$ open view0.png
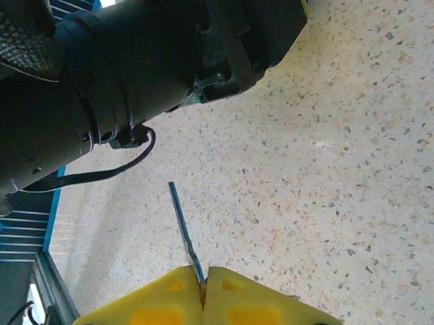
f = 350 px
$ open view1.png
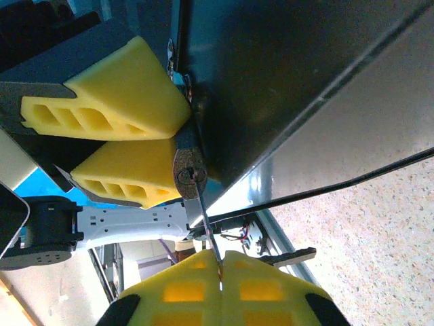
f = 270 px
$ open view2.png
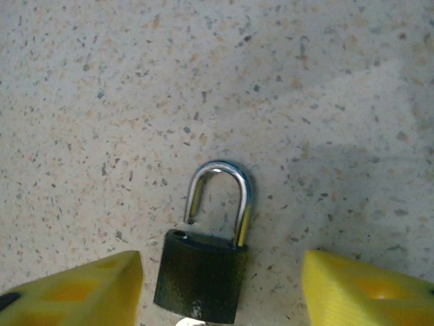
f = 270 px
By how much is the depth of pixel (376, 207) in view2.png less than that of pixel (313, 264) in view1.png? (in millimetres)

279mm.

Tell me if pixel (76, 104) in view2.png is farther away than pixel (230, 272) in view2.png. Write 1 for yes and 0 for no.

1

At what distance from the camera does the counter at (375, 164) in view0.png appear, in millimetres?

Approx. 178mm.

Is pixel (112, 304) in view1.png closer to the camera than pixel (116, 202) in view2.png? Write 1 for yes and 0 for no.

1

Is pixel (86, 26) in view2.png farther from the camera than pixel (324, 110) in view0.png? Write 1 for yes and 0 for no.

0

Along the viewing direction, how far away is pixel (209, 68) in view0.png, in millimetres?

Approx. 156mm.

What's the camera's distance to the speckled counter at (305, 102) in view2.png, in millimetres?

Approx. 96mm.

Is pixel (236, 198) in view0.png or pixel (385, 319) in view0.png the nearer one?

Pixel (385, 319) in view0.png.

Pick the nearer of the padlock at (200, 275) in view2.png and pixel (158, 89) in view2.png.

The padlock at (200, 275) in view2.png.

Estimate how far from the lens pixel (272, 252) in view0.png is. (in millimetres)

Approx. 221mm.

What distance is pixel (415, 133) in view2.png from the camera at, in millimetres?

Approx. 84mm.

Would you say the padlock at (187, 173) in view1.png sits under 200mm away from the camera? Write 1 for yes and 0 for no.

1

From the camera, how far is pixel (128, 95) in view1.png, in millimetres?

Approx. 91mm.

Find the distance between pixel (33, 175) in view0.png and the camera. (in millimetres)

Approx. 127mm.

